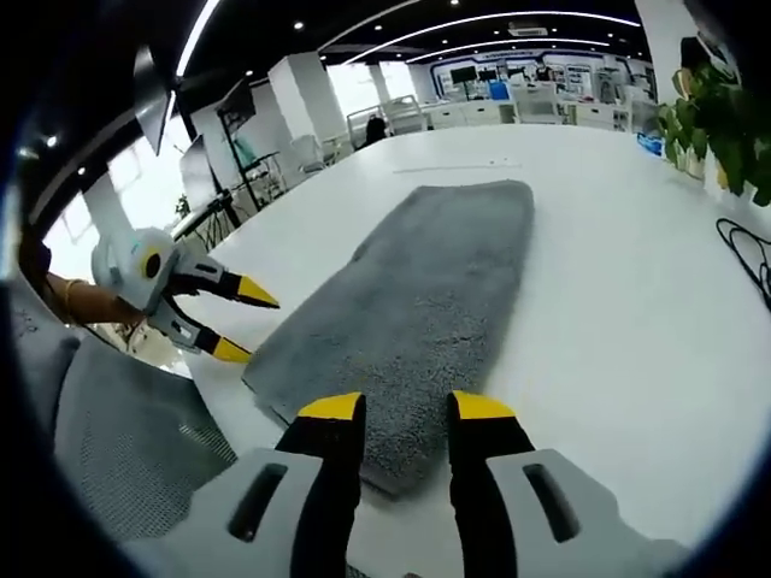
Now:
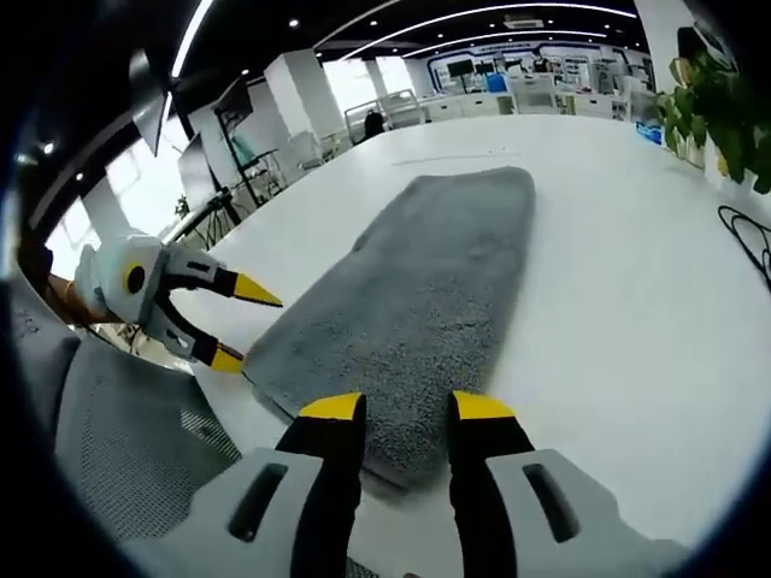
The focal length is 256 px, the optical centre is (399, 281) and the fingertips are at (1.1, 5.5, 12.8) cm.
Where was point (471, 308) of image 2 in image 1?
[467, 323]
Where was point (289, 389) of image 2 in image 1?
[288, 397]
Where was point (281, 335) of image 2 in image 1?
[279, 346]
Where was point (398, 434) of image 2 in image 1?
[390, 445]
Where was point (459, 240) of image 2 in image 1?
[458, 254]
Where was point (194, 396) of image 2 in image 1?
[192, 400]
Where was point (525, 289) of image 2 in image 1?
[522, 301]
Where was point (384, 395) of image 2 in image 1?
[379, 406]
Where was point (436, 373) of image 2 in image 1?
[430, 385]
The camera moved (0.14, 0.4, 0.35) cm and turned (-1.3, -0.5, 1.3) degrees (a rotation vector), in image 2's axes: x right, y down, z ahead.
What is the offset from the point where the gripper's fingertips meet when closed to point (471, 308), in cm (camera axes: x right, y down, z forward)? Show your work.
Match in image 1: (467, 323)
Lens distortion: small
With the camera's turn undone = (467, 323) rotated by (1.3, 0.5, -1.3) degrees = (470, 316)
Parallax in y = 316 - 308 = 8 px, too small to triangulate
Depth ≈ 16.8 cm
Right of the camera ≈ 4.9 cm
Down from the camera ≈ 1.8 cm
From the fingertips = (right, down, depth) - fingertips = (4.9, 1.8, 16.8) - (1.1, 5.5, 12.8) = (3.8, -3.7, 4.0) cm
Between the fingers? no
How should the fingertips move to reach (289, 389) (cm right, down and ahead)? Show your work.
Match in image 1: (288, 397)
Lens distortion: too large to triangulate
Depth ≈ 15.6 cm
Right of the camera ≈ -7.7 cm
Down from the camera ≈ 7.6 cm
From the fingertips = (right, down, depth) - fingertips = (-7.7, 7.6, 15.6) - (1.1, 5.5, 12.8) = (-8.8, 2.1, 2.8) cm
Between the fingers? no
